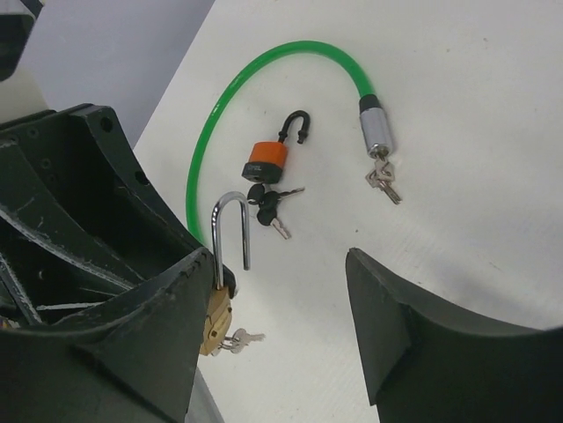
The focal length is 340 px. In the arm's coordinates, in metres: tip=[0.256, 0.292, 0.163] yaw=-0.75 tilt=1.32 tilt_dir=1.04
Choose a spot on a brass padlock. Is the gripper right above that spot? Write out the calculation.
Brass padlock: at (220, 310)
Going straight down, the gripper lands at: (407, 291)
Error right in the picture ≈ -0.050 m
Error up in the picture ≈ -0.020 m
Picture right, in the arm's axes = (cos(yaw), sin(yaw)) = (cos(-0.75), sin(-0.75)) = (0.732, -0.682)
Picture up, in the arm's axes = (-sin(yaw), cos(yaw)) = (0.682, 0.732)
Move = error right × picture right + error up × picture up = -0.050 × (0.732, -0.682) + (-0.020) × (0.682, 0.732) = (-0.050, 0.019) m
Goal = tip + move = (0.256, 0.292) + (-0.050, 0.019) = (0.206, 0.311) m
Distance to move = √((-0.050)² + 0.019²) = 0.053 m
Lined up (within 0.02 m)? 0.053 ≥ 0.02, so no
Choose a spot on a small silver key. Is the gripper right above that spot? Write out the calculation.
Small silver key: at (380, 178)
Going straight down, the gripper lands at: (407, 291)
Error right in the picture ≈ -0.007 m
Error up in the picture ≈ 0.092 m
Picture right, in the arm's axes = (cos(yaw), sin(yaw)) = (cos(-0.75), sin(-0.75)) = (0.732, -0.682)
Picture up, in the arm's axes = (-sin(yaw), cos(yaw)) = (0.682, 0.732)
Move = error right × picture right + error up × picture up = -0.007 × (0.732, -0.682) + 0.092 × (0.682, 0.732) = (0.058, 0.072) m
Goal = tip + move = (0.256, 0.292) + (0.058, 0.072) = (0.314, 0.364) m
Distance to move = √(0.058² + 0.072²) = 0.092 m
Lined up (within 0.02 m)? 0.092 ≥ 0.02, so no
